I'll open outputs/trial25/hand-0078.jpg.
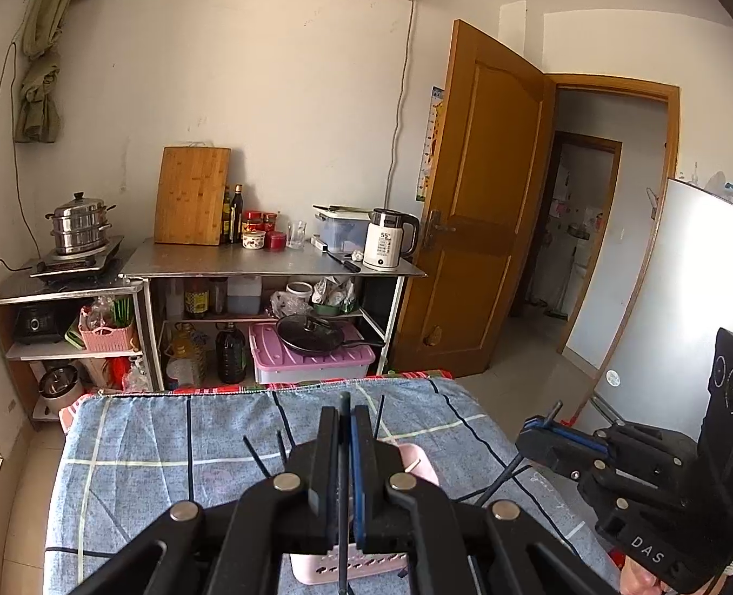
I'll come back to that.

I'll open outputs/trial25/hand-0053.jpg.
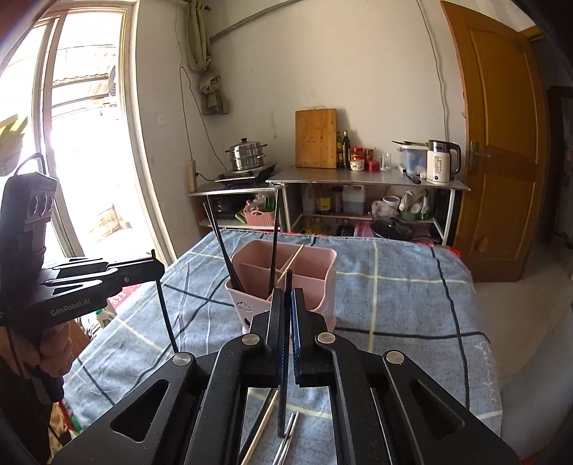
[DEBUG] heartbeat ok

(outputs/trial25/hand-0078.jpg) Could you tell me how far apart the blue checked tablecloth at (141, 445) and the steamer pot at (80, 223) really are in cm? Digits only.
98
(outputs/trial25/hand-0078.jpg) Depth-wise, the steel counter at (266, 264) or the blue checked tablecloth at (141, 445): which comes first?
blue checked tablecloth
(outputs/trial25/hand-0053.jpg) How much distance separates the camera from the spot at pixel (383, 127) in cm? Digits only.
127
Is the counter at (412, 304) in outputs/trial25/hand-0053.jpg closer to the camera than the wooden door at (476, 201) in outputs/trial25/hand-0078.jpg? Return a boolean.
true
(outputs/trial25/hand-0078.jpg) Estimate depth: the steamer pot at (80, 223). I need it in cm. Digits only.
85
